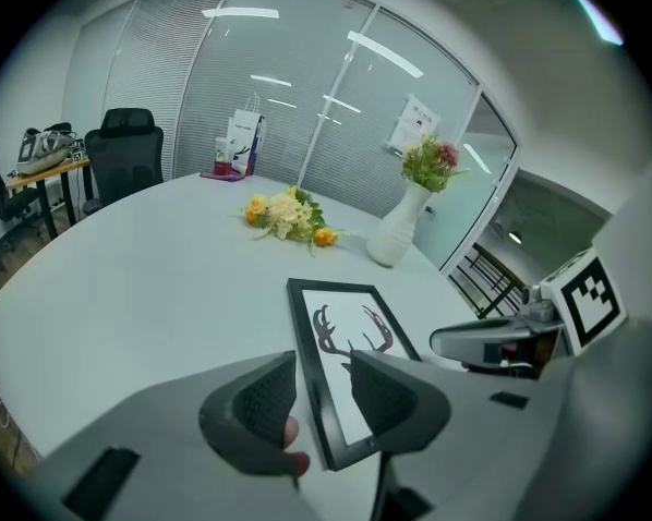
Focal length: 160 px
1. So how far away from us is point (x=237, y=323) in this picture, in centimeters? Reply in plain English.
Point (x=237, y=323) appears at a camera distance of 15cm.
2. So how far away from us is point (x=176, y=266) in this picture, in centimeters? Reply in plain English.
Point (x=176, y=266) appears at a camera distance of 17cm.
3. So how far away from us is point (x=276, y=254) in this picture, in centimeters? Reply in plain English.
Point (x=276, y=254) appears at a camera distance of 27cm.
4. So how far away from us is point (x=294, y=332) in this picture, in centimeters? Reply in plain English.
Point (x=294, y=332) appears at a camera distance of 17cm.
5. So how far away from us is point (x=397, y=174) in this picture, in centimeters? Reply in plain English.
Point (x=397, y=174) appears at a camera distance of 125cm.
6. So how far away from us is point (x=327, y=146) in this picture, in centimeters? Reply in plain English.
Point (x=327, y=146) appears at a camera distance of 110cm.
